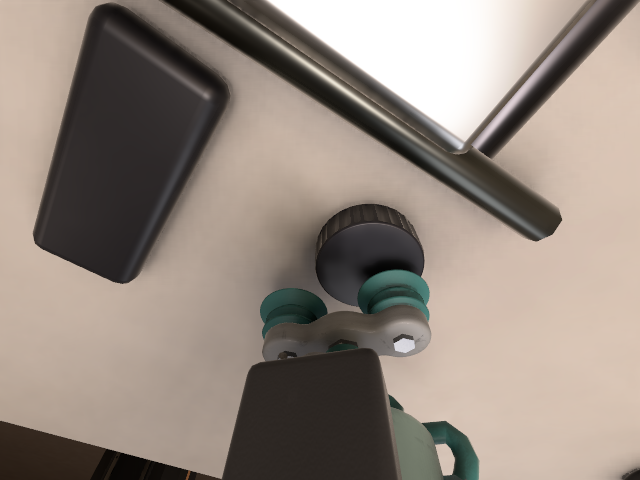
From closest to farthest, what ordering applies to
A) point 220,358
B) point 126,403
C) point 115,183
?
1. point 115,183
2. point 220,358
3. point 126,403

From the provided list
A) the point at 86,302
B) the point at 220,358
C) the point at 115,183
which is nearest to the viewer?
the point at 115,183

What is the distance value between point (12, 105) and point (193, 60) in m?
0.087

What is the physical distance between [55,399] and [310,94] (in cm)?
31.2

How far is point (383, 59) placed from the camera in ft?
0.236

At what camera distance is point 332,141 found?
0.452ft

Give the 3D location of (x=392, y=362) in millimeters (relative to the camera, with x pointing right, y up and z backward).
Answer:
(50, -84, -219)

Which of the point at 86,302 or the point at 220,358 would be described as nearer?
the point at 86,302

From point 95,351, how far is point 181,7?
0.225 m

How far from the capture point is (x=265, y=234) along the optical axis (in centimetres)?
16.5

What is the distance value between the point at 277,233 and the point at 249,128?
0.053 m

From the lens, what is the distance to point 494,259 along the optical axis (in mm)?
170

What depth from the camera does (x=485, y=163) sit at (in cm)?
12.1

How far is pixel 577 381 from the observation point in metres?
0.226

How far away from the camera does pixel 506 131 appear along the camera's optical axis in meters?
0.080

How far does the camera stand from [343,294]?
6.38 inches

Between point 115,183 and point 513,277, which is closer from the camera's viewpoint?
point 115,183

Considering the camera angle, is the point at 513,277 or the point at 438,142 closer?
the point at 438,142

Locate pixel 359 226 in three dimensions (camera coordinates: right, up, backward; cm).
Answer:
(1.7, 0.6, -14.0)

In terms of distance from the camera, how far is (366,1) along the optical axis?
0.217ft

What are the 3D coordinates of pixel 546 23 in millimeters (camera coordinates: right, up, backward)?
(48, 46, -67)

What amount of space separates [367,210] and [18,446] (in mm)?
3045

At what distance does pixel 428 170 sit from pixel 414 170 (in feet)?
0.075
